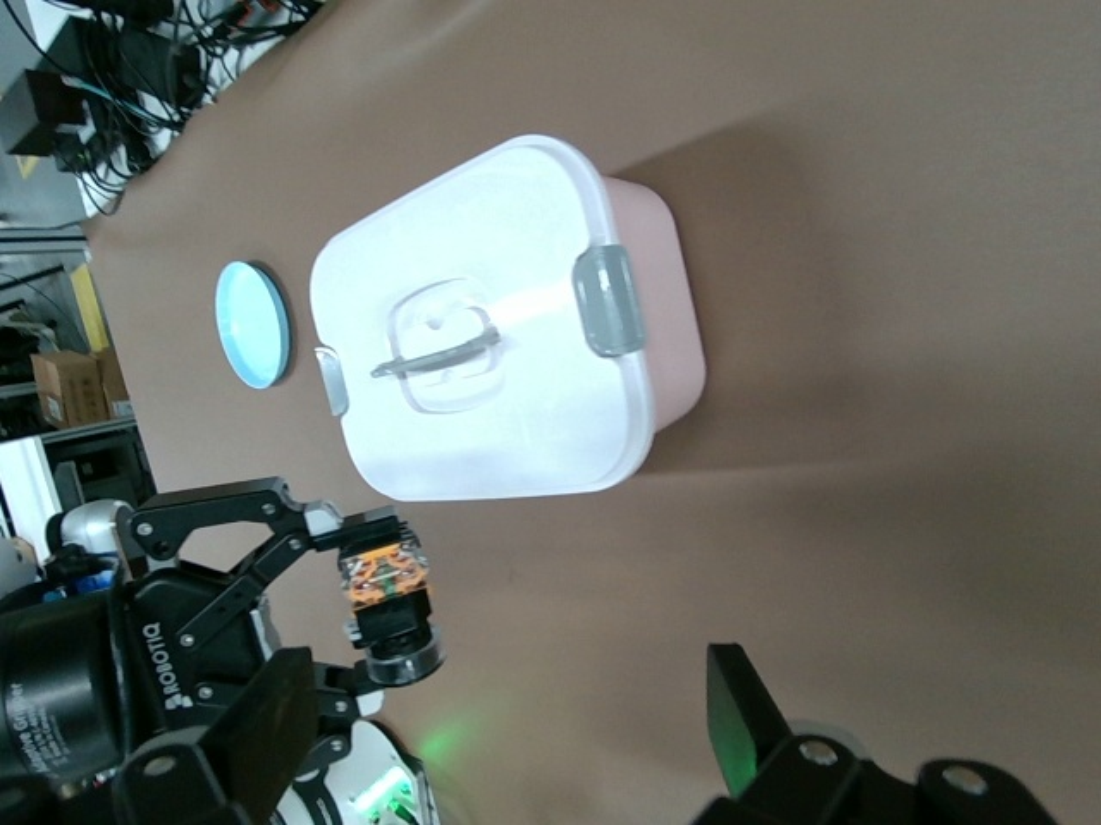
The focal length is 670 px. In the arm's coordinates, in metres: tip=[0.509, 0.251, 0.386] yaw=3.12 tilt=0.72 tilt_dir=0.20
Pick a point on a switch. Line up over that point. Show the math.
Switch: at (382, 583)
Going straight down, the gripper lands at: (905, 386)
Offset right in the picture ~ -0.126 m
Offset up in the picture ~ -0.046 m
Picture right, in the arm's axes = (cos(yaw), sin(yaw)) = (cos(3.12), sin(3.12)) = (-1.000, 0.022)
Picture up, in the arm's axes = (-sin(yaw), cos(yaw)) = (-0.022, -1.000)
Move = offset right * picture right + offset up * picture up = -0.126 * (-1.000, 0.022) + (-0.046) * (-0.022, -1.000) = (0.127, 0.043) m
New position = tip + move = (0.509, 0.251) + (0.127, 0.043) = (0.636, 0.294) m
Length of the move = sqrt(0.127**2 + 0.043**2) = 0.134 m
Lined up already (within 0.02 m)? 0.134 >= 0.02, so no
